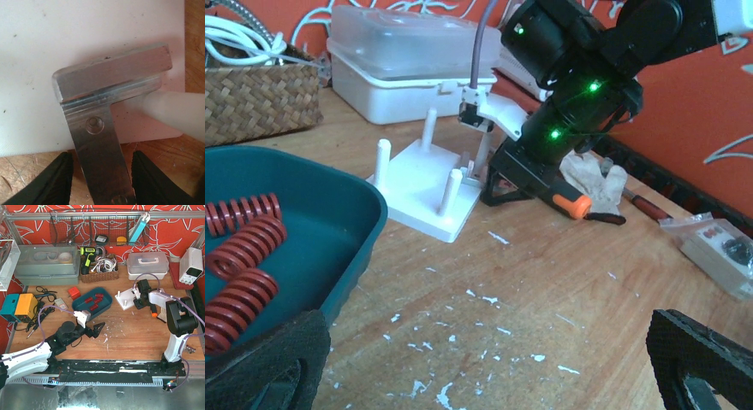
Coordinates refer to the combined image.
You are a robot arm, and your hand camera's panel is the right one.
Input: Does the tray at pixel (316, 231) lie closer than 14 cm to the tips of the claw? Yes or no?
Output: no
Input: Along the gripper's pointing direction, how far is the fingertip plane from the springs at pixel (240, 256) in cm?
Output: 13.1 cm
Input: Align with the springs at pixel (240, 256): left or right?
Output: left
